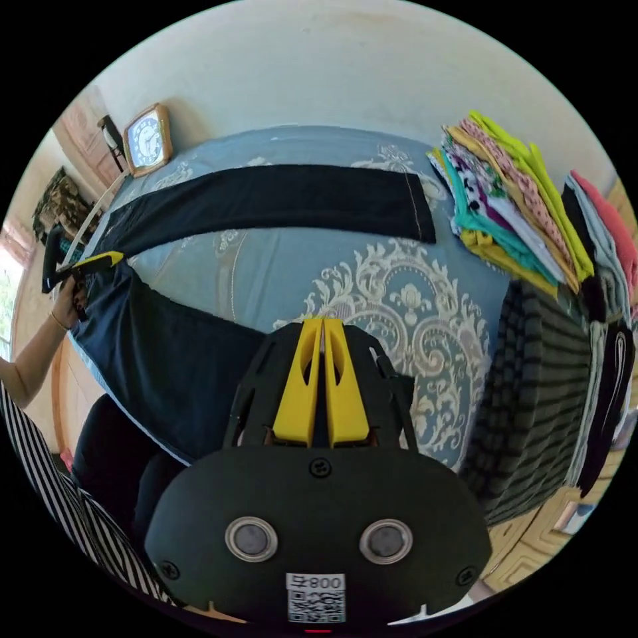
Operator: i need the depth for pixel (166,368)
Answer in metres.
Robot: 0.239
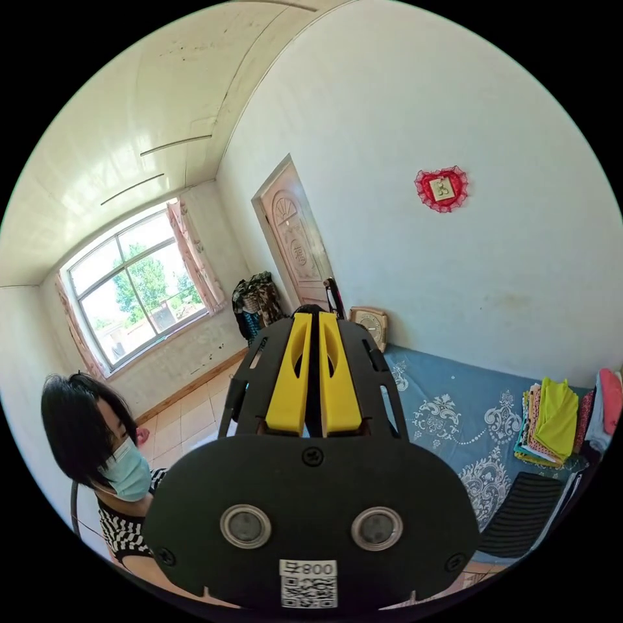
Operator: i need the depth for pixel (449,270)
Answer in metres.
Robot: 0.839
